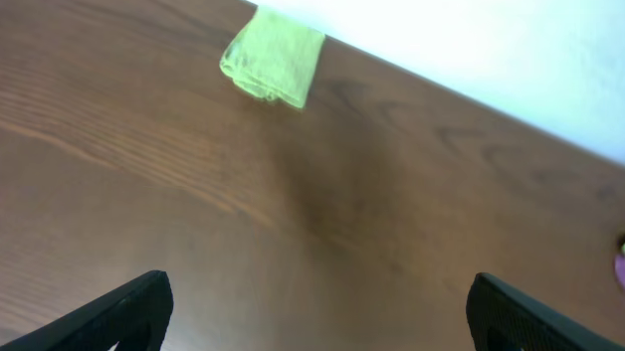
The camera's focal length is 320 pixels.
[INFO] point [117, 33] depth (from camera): 0.480 m
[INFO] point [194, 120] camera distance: 0.456 m
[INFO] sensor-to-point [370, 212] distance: 0.467 m
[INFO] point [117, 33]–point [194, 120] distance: 0.184 m
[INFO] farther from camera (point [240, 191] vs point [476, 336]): point [240, 191]
